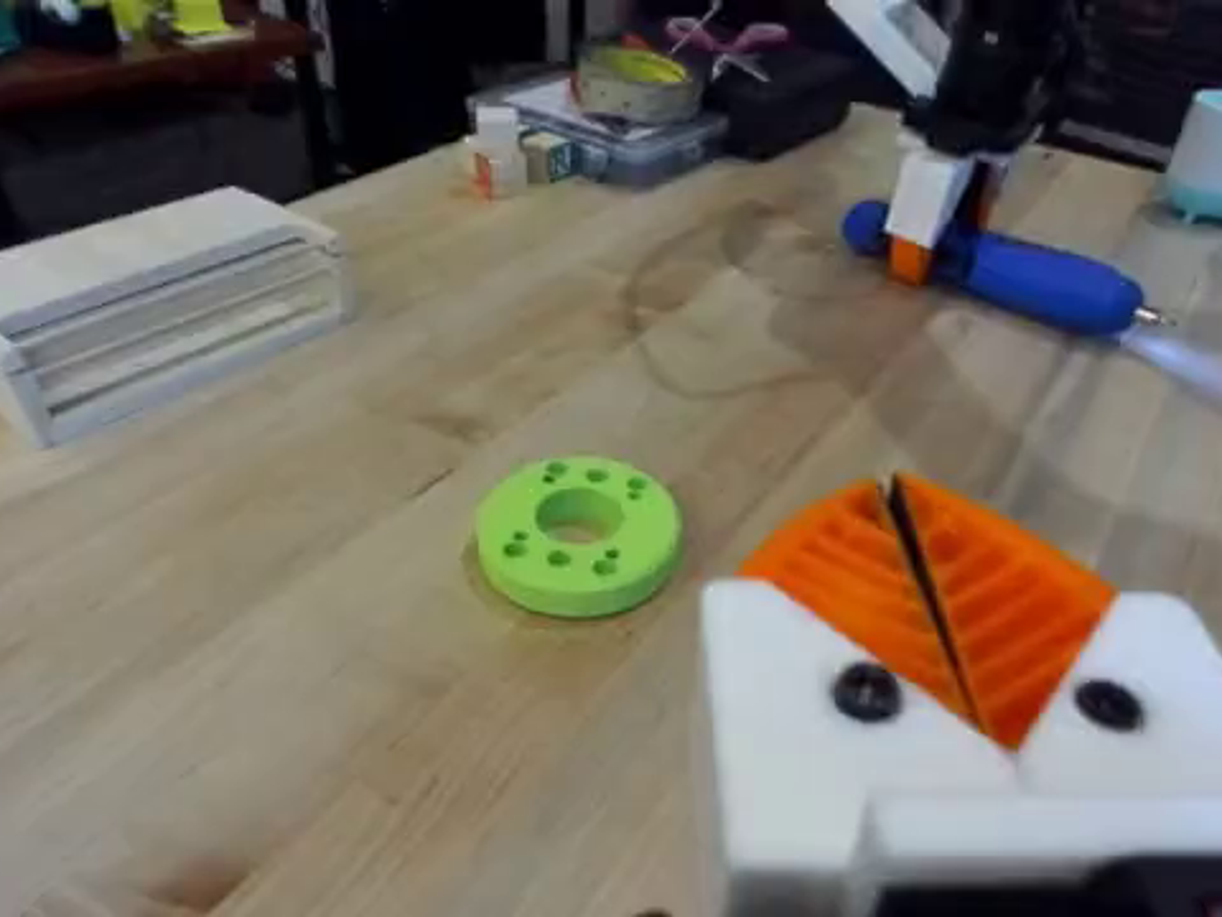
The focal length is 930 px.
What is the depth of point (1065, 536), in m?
0.437
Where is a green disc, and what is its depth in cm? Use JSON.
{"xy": [579, 523], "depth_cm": 41.8}
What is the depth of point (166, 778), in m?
0.313
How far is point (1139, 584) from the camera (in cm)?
41.5
